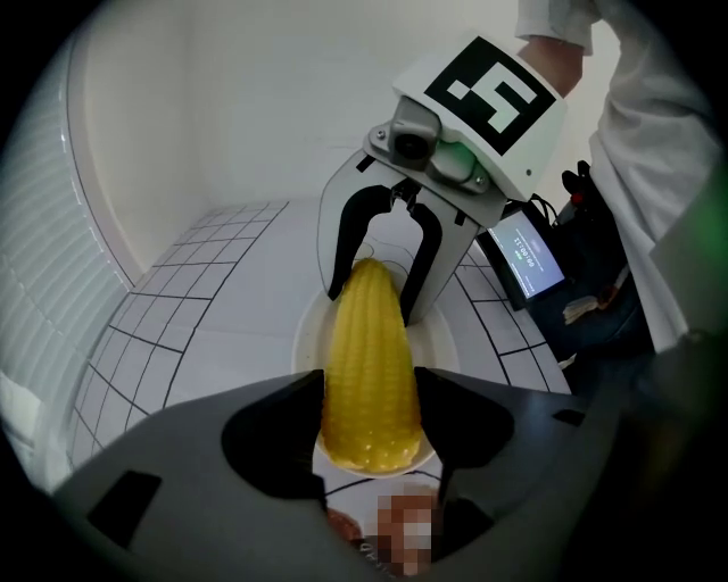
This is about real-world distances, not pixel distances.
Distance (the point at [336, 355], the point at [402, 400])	1.7 inches.
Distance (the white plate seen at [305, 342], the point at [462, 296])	6.9 inches.
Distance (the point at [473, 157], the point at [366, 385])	5.3 inches.
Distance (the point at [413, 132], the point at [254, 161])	17.0 inches.
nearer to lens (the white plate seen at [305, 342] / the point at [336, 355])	The point at [336, 355].
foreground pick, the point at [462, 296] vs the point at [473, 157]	The point at [473, 157].
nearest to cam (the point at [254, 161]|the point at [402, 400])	The point at [402, 400].
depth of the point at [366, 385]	2.9 inches.
